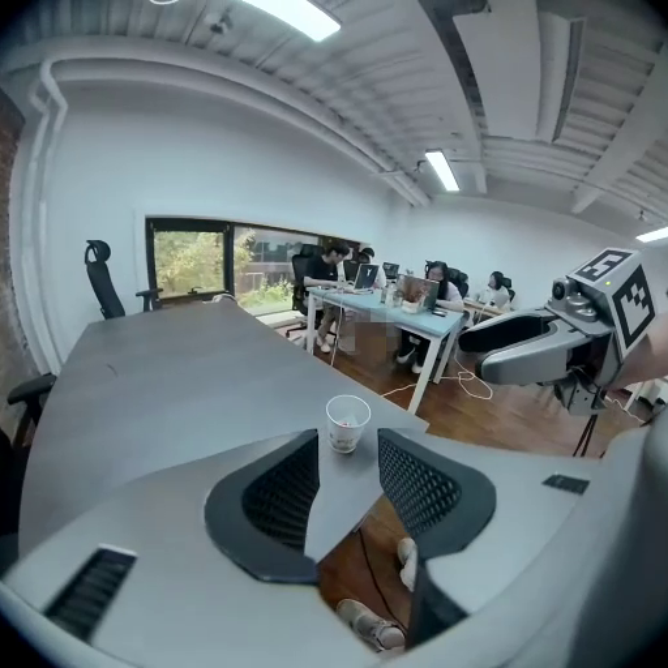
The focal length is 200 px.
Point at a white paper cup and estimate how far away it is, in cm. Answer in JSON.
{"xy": [347, 414], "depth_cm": 34.9}
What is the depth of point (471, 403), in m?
1.610
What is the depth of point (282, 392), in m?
0.446
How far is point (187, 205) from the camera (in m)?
1.346
